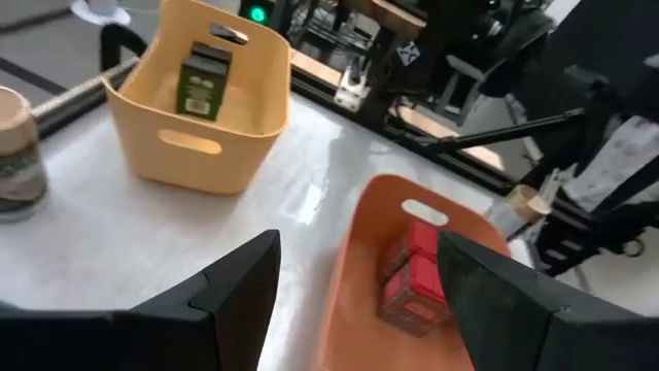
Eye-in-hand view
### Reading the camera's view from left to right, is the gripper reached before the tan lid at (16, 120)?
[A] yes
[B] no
[B] no

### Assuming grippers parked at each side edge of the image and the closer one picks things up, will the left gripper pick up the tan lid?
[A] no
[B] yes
[B] yes

